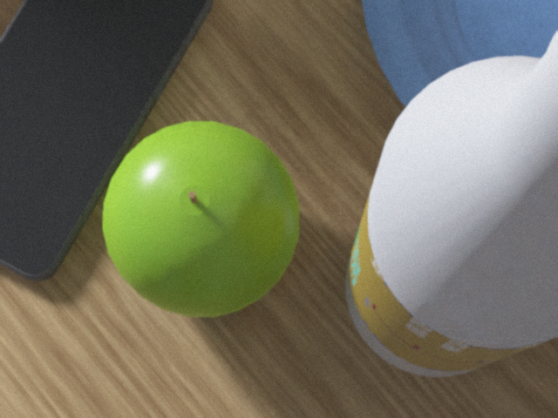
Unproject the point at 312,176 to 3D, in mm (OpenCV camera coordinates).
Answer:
(14, -14, 494)

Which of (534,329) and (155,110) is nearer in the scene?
(534,329)

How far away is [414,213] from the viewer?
0.932 ft

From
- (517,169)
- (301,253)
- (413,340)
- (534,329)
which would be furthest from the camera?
(301,253)

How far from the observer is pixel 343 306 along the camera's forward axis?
0.482 metres

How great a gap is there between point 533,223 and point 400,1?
10.21 inches

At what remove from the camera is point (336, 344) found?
47.9cm

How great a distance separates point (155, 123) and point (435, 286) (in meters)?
0.237

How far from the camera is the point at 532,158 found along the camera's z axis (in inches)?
8.95

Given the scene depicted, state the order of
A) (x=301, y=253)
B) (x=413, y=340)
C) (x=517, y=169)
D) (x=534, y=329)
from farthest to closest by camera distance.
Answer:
(x=301, y=253) > (x=413, y=340) > (x=534, y=329) > (x=517, y=169)

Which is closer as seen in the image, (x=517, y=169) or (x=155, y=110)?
(x=517, y=169)

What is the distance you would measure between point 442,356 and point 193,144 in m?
0.123

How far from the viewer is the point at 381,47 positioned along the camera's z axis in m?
0.486

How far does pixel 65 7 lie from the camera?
19.75 inches

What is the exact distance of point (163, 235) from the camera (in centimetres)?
41.9

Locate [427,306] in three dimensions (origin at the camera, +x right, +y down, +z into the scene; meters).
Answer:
(0.039, 0.026, 0.303)

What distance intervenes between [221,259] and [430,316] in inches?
4.90

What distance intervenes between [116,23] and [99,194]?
0.076 m

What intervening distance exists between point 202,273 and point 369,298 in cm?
6.8

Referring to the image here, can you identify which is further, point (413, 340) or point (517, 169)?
point (413, 340)

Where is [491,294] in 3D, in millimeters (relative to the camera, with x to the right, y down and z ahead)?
(52, 21, 280)

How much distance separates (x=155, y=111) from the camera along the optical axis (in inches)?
19.69

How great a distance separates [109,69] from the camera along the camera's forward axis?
0.496m
